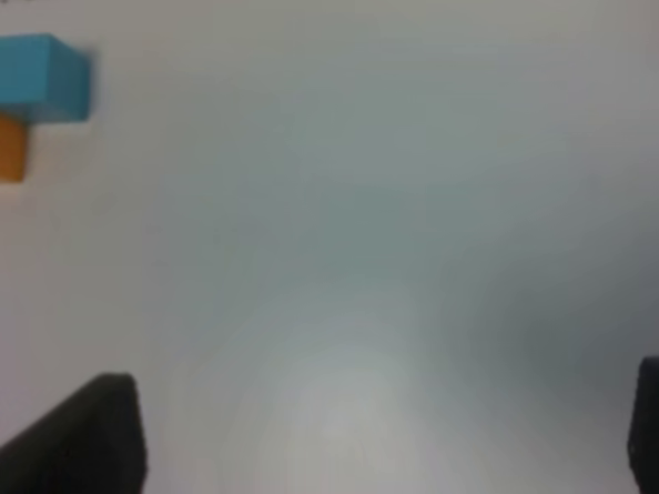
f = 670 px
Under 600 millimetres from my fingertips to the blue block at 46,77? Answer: Yep.
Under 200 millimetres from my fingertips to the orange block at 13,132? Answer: Nope.
